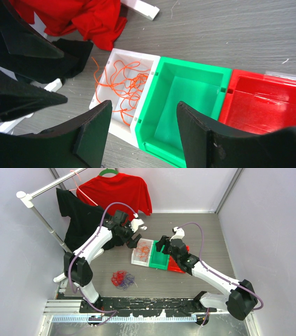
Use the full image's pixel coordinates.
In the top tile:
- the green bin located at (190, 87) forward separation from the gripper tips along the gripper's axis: 12.0 centimetres.
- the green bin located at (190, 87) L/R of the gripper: Right.
